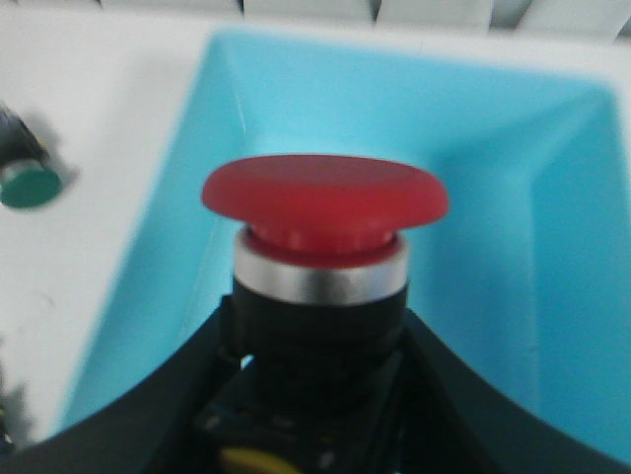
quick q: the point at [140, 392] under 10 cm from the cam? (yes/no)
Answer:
yes
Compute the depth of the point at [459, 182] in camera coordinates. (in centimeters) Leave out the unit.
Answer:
35.3
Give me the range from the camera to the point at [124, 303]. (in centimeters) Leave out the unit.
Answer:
23.0
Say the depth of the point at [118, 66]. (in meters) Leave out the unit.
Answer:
0.398
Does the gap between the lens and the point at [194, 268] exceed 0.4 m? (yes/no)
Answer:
no
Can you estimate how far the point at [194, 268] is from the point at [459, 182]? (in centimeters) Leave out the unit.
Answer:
19.7
